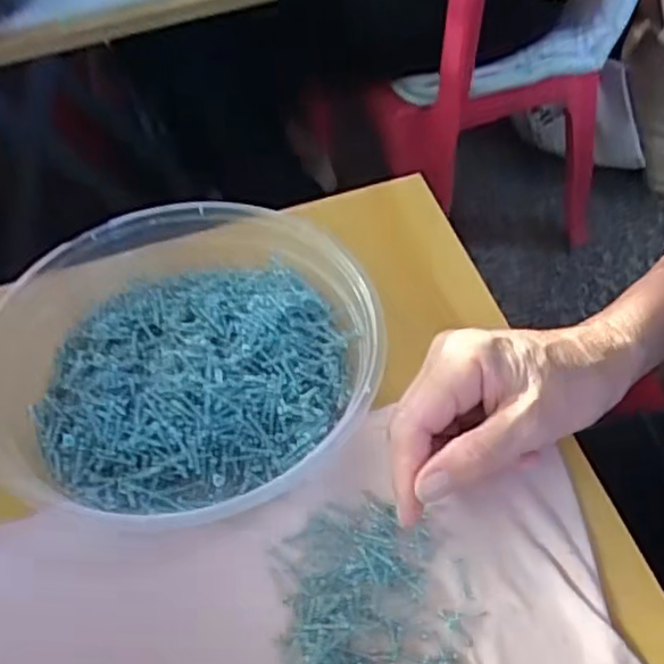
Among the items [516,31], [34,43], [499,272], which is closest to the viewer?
[34,43]

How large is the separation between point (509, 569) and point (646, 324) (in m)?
0.134

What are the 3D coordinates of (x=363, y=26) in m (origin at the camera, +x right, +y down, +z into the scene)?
(0.042, -0.355, 0.996)

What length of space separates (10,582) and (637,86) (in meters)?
1.190

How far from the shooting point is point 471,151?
126.4 centimetres

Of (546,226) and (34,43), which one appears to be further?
(546,226)

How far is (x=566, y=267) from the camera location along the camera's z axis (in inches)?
46.82

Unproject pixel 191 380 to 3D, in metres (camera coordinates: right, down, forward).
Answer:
(-0.066, 0.026, 0.349)

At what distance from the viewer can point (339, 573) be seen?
316mm

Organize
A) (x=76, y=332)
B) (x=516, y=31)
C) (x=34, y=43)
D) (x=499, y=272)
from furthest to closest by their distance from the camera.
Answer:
(x=499, y=272)
(x=516, y=31)
(x=34, y=43)
(x=76, y=332)

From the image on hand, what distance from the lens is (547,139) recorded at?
1.321m

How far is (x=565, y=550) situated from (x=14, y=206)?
95.6cm

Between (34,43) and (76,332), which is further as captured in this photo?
(34,43)

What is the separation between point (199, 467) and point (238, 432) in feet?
0.083

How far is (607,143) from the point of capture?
4.109 feet

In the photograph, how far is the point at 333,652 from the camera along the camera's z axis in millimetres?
290

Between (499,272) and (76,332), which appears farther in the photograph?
(499,272)

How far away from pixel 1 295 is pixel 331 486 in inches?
8.64

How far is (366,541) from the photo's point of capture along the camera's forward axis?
325mm

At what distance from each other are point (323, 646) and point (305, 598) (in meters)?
0.027

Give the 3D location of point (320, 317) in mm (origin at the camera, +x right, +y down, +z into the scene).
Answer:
(-6, -3, 405)

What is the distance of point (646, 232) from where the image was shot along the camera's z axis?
1200 millimetres

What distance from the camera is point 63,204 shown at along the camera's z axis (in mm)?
1091
